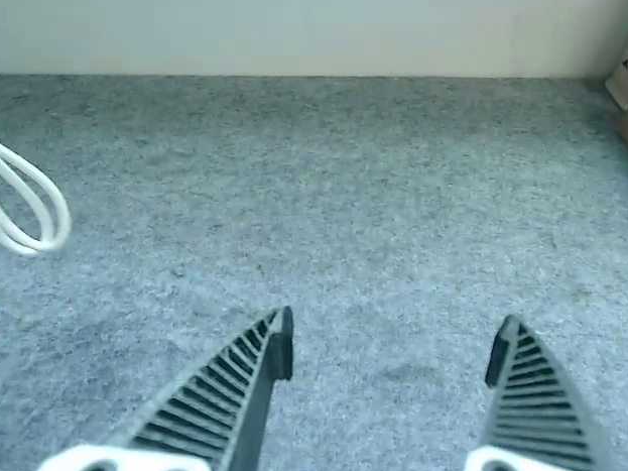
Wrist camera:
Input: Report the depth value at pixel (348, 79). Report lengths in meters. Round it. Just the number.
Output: 0.47
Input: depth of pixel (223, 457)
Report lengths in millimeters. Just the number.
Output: 82
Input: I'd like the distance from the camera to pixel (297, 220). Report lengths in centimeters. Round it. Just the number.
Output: 34
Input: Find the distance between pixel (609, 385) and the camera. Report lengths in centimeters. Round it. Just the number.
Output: 26
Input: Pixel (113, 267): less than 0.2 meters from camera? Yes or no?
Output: no
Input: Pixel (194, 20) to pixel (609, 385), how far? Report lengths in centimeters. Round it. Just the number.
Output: 45
